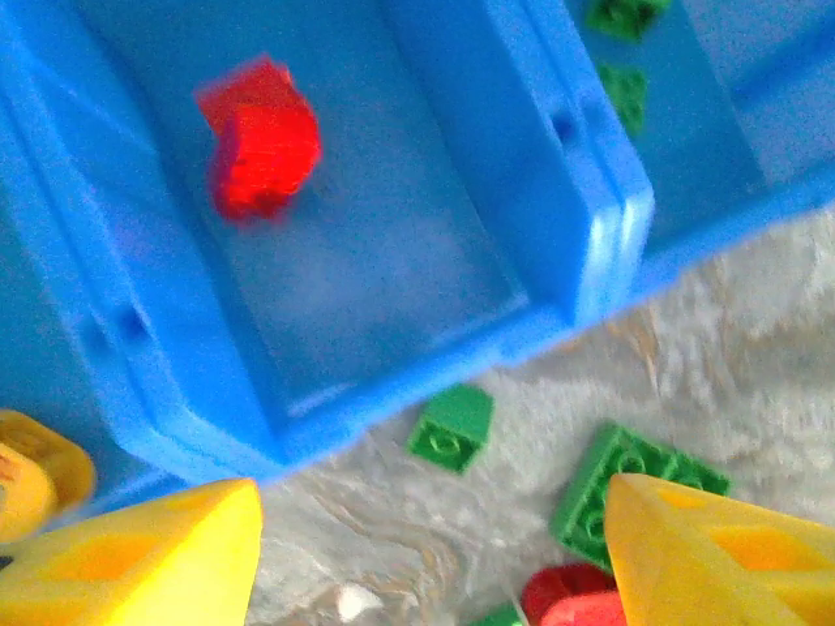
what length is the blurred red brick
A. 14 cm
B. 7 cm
B

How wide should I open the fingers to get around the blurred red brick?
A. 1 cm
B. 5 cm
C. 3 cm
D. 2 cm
B

